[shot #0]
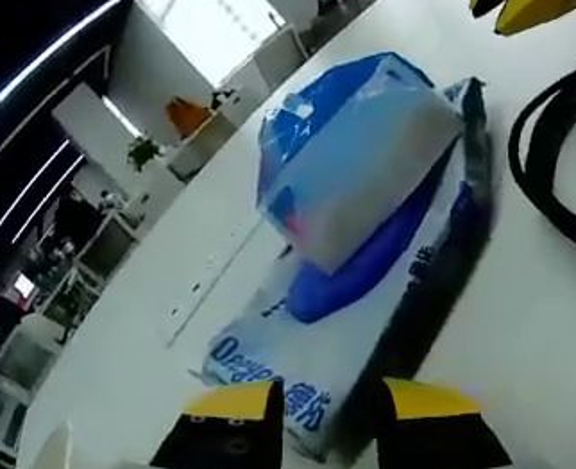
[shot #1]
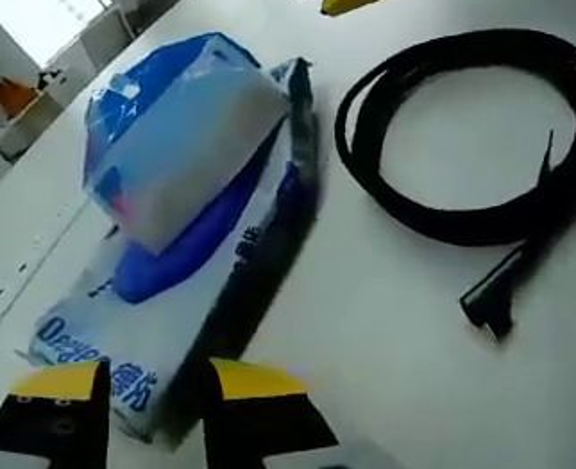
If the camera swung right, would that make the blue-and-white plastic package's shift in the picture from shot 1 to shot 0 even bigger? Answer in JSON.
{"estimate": "no"}
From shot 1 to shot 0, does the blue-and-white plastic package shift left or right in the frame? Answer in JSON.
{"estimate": "right"}
